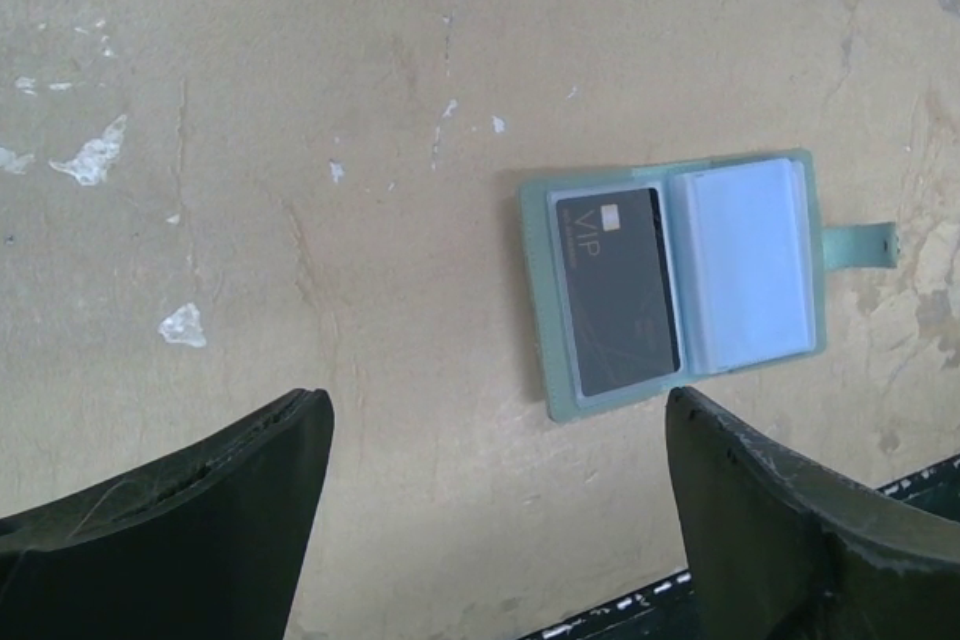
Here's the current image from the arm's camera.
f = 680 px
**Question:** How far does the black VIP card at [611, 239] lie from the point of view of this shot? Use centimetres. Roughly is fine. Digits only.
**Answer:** 29

